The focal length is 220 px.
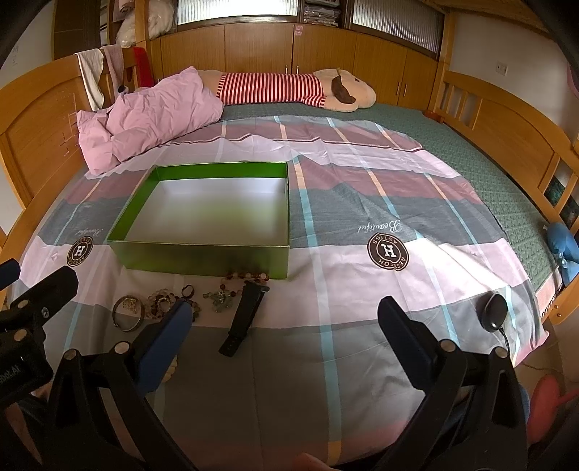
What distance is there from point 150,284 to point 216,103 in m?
0.696

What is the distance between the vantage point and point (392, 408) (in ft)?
0.614

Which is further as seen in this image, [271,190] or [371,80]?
[371,80]

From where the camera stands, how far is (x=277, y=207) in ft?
1.374

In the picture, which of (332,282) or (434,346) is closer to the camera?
(434,346)

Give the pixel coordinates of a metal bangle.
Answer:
(129, 313)

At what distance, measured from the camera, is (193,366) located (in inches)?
8.69

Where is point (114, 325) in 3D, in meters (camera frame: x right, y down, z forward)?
(-0.255, 0.133, 0.237)

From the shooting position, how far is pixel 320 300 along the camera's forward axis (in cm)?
29.4

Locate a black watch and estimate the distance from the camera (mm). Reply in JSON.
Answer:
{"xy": [246, 317], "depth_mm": 255}

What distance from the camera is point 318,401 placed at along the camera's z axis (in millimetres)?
201

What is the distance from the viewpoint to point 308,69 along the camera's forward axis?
40.99 inches

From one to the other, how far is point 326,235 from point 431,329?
0.769 feet

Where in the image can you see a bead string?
[248,276]

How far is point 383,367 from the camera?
226 mm

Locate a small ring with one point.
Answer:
(186,289)

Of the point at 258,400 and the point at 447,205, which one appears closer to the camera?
the point at 258,400

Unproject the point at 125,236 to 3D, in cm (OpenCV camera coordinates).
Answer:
(-27.0, 0.1, 30.4)

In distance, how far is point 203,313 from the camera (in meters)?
0.272

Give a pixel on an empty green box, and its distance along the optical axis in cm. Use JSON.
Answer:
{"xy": [203, 259], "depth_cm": 27.9}

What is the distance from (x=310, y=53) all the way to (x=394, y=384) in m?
1.451

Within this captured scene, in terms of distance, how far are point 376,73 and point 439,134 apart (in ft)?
1.852
